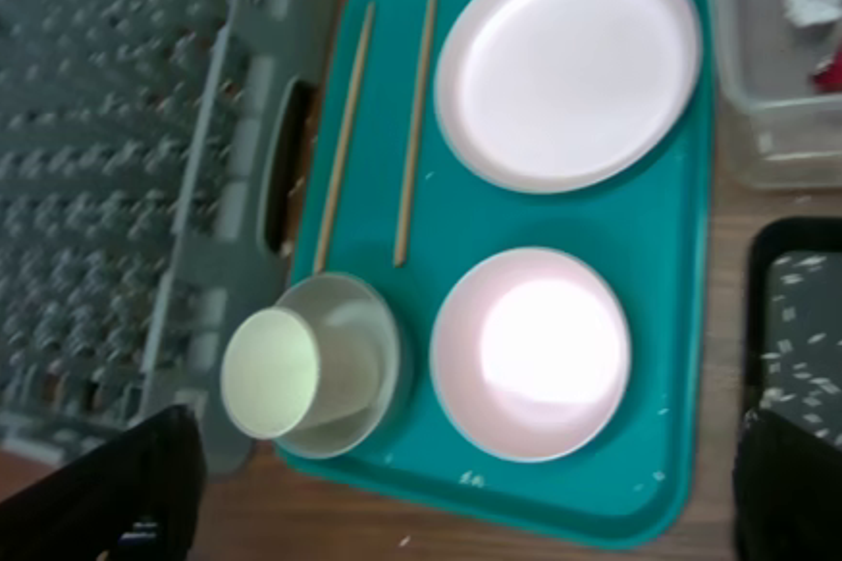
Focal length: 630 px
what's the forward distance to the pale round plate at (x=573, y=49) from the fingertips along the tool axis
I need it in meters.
Roughly 0.38 m.
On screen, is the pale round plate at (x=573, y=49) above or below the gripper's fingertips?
The pale round plate at (x=573, y=49) appears above the gripper's fingertips in the photo.
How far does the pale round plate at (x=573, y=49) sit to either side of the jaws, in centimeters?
Maybe 7 cm to the right.
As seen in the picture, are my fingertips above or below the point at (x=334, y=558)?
The fingertips appear above the point at (x=334, y=558) in the picture.
